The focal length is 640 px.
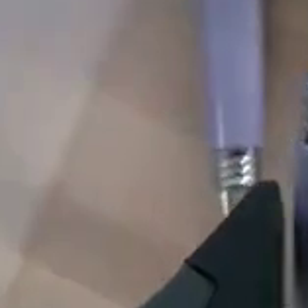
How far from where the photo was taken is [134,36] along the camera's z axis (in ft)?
0.527

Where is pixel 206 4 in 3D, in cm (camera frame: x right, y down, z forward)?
(1.3, -3.6, 15.0)

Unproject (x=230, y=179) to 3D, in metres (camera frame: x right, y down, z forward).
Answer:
(0.018, 0.006, 0.150)

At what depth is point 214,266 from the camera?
75mm

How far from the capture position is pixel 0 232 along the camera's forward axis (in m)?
0.170

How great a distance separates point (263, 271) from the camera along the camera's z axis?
0.072 metres

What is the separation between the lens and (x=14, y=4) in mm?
170

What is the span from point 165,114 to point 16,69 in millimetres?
41

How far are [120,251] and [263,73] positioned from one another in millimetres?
56

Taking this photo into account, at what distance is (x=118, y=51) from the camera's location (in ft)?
0.531

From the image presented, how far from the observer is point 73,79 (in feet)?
0.542

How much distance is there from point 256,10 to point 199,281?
92 mm

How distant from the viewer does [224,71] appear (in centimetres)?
14.8

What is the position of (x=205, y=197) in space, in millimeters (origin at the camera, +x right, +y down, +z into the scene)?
(13, 10, 155)

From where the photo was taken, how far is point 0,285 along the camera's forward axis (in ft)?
0.557
